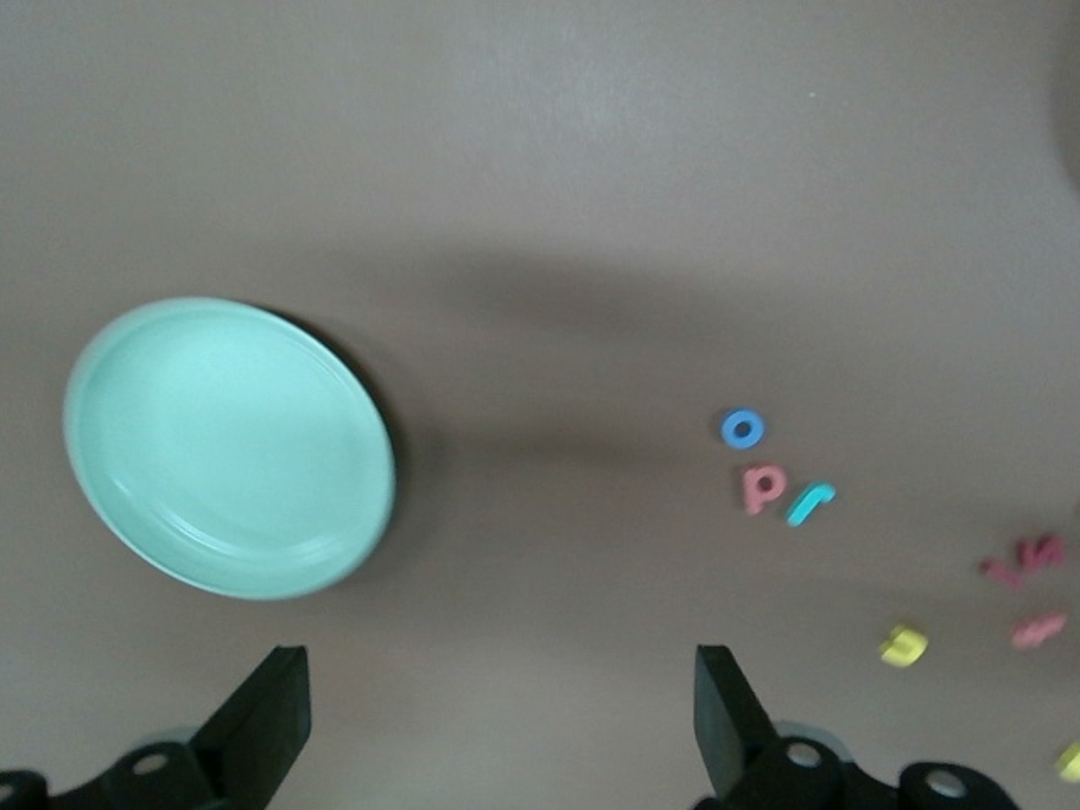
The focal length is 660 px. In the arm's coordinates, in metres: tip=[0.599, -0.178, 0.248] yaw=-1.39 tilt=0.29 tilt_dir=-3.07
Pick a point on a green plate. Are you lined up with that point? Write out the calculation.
Green plate: pixel (226, 449)
Going straight down, the gripper lands at: (540, 362)
Gap right in the image ≈ -0.203 m
Gap up in the image ≈ -0.052 m
Image right, in the arm's axes = (cos(yaw), sin(yaw)) = (cos(-1.39), sin(-1.39)) = (0.180, -0.984)
Image up, in the arm's axes = (-sin(yaw), cos(yaw)) = (0.984, 0.180)
Move = gap right × image right + gap up × image up = -0.203 × (0.180, -0.984) + (-0.052) × (0.984, 0.180) = (-0.088, 0.190) m
Target = tip + move = (0.599, -0.178) + (-0.088, 0.190) = (0.511, 0.012) m
Distance to move = √((-0.088)² + 0.190²) = 0.209 m
Lined up (within 0.02 m)? 0.209 ≥ 0.02, so no
